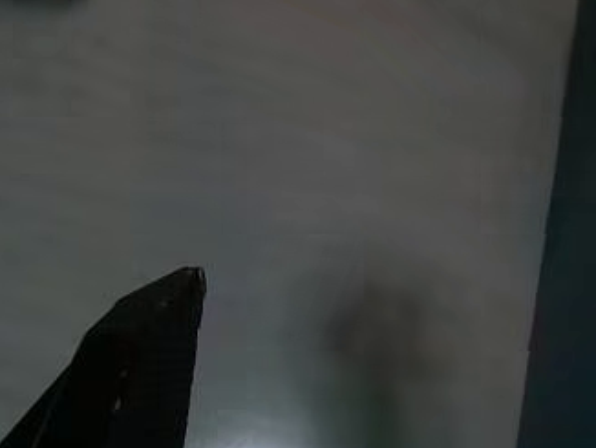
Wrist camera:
**Quick check: how far is pixel (543, 32) from pixel (384, 83)? (Unit: centimeters) Tell me briefly.**
Best guess: 19 centimetres.

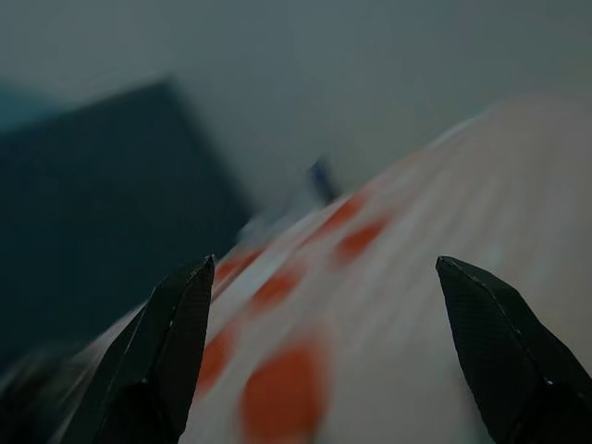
**Quick check: how far is pixel (206, 288) from pixel (359, 228)? (Unit: centimeters) Tell me briefly.**
Best guess: 22 centimetres.

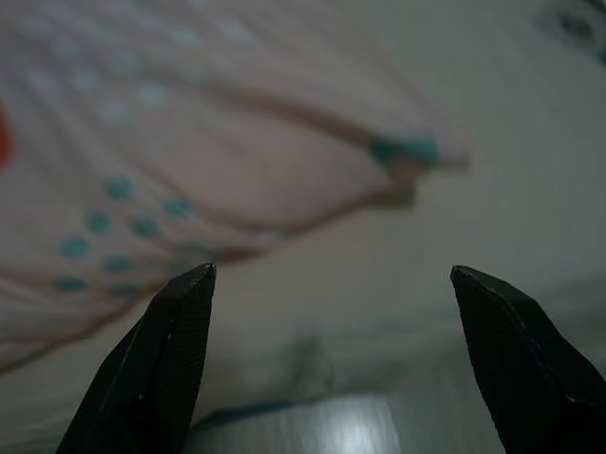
**Quick check: how far is pixel (304, 146) from pixel (402, 208)? (Unit: centimeters) Tell me briefly.**
Best guess: 14 centimetres.

